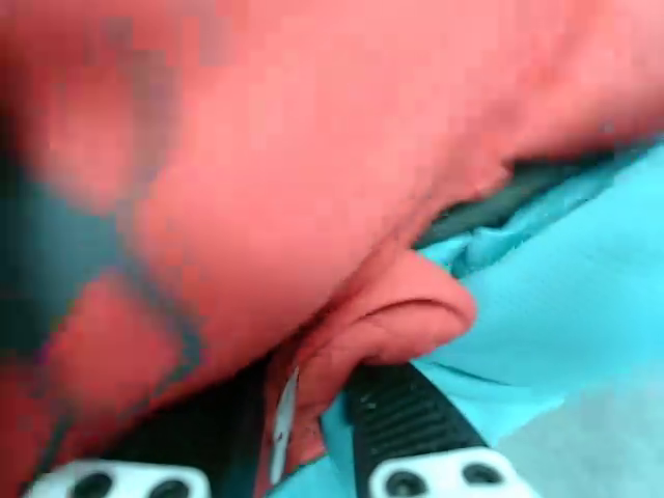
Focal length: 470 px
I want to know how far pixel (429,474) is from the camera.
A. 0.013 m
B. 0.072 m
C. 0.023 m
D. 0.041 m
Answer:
B.
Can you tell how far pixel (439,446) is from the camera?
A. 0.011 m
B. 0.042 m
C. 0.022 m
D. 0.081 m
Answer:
D.
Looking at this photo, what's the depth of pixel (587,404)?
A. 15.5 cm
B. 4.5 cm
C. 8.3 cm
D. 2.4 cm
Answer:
A.
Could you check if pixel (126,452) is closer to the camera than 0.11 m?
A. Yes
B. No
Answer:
A.
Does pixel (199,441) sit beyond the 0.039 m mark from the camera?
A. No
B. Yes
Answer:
B.
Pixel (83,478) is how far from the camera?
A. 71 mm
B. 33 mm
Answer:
A.
